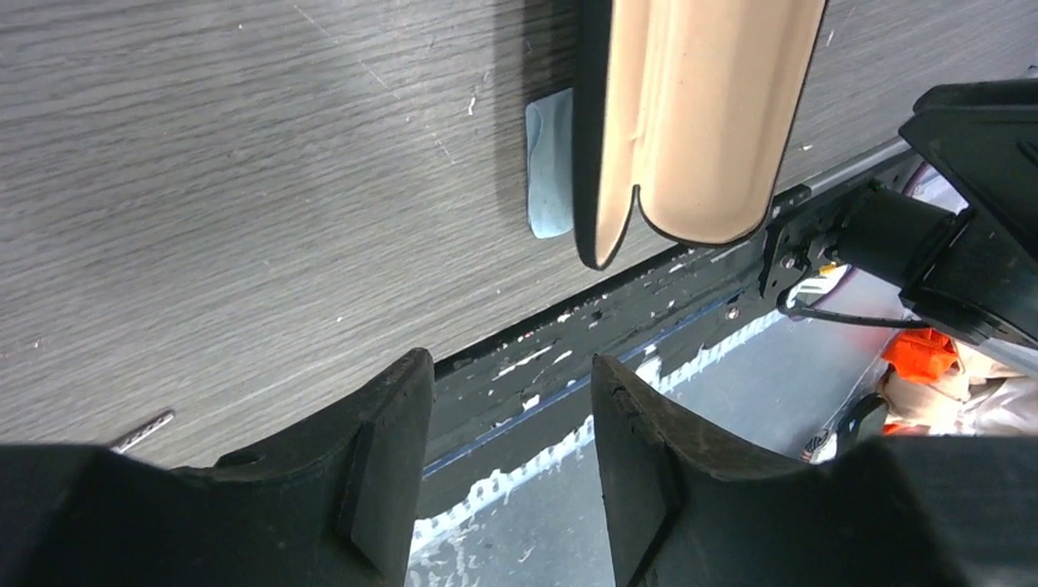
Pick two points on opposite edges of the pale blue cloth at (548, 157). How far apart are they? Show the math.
Actual size ≈ 6.5 cm
Opposite edges: (548, 97), (548, 237)
Size in pixels = 237 − 97 = 140 px
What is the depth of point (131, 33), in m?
0.135
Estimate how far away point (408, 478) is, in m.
0.115
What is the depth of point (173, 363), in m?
0.185
